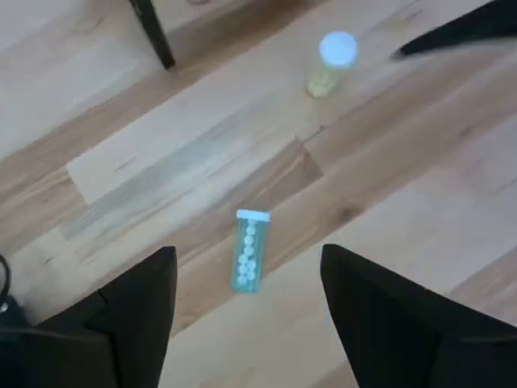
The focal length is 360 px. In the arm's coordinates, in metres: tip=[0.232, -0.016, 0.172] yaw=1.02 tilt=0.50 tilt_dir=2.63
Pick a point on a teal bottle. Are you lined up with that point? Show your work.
Teal bottle: pixel (248, 250)
Going straight down, the gripper lands at: (234, 257)
Error right in the picture ≈ 0.012 m
Error up in the picture ≈ 0.006 m
Picture right, in the arm's axes = (cos(yaw), sin(yaw)) = (cos(1.02), sin(1.02)) = (0.523, 0.852)
Picture up, in the arm's axes = (-sin(yaw), cos(yaw)) = (-0.852, 0.523)
Move = error right × picture right + error up × picture up = 0.012 × (0.523, 0.852) + 0.006 × (-0.852, 0.523) = (0.001, 0.013) m
New position = tip + move = (0.232, -0.016) + (0.001, 0.013) = (0.233, -0.003) m
Length of the move = √(0.001² + 0.013²) = 0.013 m
Lined up (within 0.02 m)? 0.013 < 0.02, so yes
